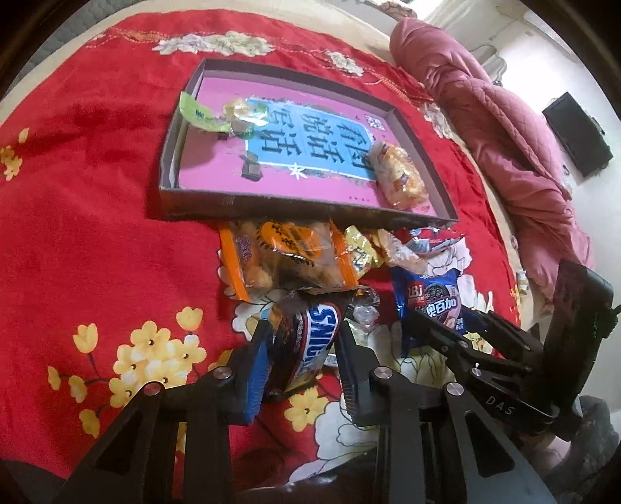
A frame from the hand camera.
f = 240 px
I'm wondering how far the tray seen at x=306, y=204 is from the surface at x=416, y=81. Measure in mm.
Estimated: 568 millimeters.

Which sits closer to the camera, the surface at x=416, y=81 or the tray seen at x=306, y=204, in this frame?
The tray seen at x=306, y=204, by the look of it.

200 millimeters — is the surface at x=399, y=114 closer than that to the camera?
No

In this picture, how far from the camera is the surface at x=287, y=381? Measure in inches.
Approximately 4.0 inches.

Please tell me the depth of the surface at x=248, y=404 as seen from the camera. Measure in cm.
Its depth is about 6.7 centimeters.

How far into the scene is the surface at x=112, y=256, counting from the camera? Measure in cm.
The depth is 11.4 centimeters.

